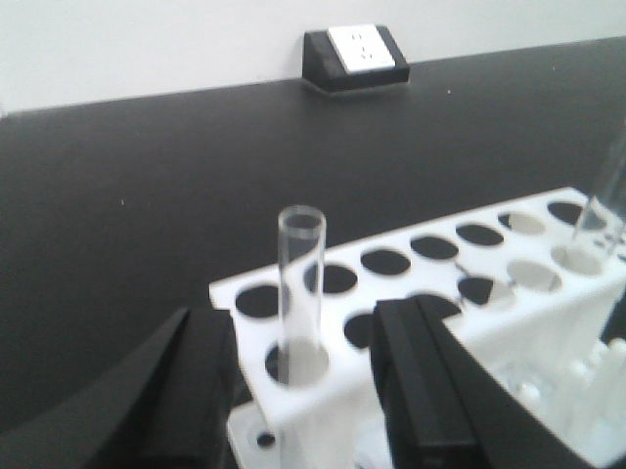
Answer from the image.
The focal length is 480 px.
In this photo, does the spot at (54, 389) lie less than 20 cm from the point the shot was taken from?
no

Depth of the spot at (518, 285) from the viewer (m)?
0.212 m

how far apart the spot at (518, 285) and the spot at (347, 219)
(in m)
0.220 m

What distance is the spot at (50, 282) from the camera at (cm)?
34.5 cm

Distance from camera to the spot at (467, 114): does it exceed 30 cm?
yes

